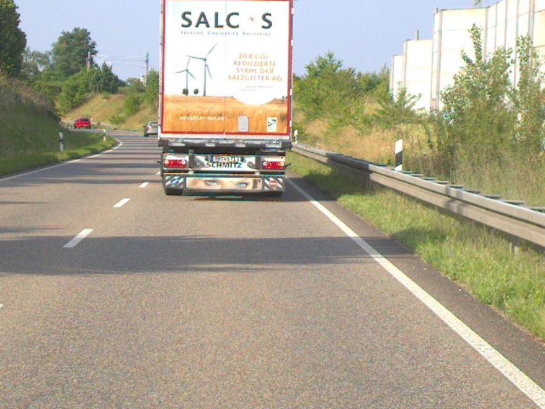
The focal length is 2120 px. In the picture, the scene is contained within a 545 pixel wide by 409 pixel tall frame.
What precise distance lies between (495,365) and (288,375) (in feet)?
4.84

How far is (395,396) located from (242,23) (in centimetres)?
2797

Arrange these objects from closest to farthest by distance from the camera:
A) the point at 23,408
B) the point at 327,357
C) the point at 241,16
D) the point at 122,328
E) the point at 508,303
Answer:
the point at 23,408, the point at 327,357, the point at 122,328, the point at 508,303, the point at 241,16

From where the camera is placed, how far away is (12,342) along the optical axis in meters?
14.3

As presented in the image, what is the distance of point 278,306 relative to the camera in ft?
57.3

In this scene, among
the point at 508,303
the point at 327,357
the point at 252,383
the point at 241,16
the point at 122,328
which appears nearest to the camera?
the point at 252,383

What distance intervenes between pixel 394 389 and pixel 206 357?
6.27 feet

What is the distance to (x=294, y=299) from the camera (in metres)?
18.2

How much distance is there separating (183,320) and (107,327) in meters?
0.72

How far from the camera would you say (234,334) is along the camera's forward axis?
15.2 meters

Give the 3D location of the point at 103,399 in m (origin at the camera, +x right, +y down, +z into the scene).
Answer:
(-0.92, 1.06, 11.65)

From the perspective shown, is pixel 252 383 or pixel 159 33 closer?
pixel 252 383

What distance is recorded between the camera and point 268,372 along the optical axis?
12928 millimetres

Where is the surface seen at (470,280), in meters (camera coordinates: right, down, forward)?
(1.90, 0.72, 20.38)

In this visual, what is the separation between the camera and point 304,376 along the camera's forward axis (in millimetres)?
12773

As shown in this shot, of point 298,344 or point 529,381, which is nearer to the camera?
point 529,381

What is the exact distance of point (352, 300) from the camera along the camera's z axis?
1820 centimetres

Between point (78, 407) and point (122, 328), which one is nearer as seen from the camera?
point (78, 407)

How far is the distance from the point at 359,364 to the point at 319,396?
1.68 meters

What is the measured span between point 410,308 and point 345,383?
5.03m

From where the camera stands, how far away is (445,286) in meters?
19.5

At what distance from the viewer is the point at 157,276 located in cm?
2055

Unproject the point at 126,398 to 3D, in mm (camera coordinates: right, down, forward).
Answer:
(-798, 1054, 11646)
